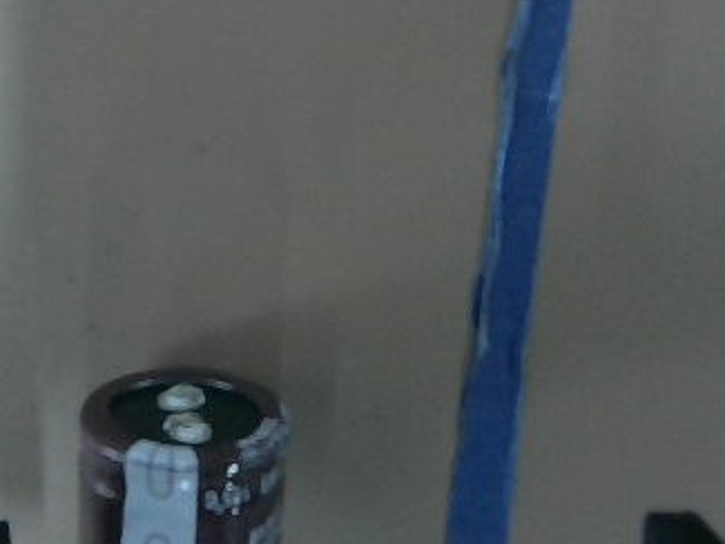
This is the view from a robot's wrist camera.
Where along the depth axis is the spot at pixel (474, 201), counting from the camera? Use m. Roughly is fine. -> About 0.16 meters
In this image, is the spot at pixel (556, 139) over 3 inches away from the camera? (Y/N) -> Y
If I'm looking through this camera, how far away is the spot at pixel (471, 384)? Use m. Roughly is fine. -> About 0.17 meters
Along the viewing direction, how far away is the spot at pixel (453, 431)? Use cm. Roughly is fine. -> About 17 centimeters
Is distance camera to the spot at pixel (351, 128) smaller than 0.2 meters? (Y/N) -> Y
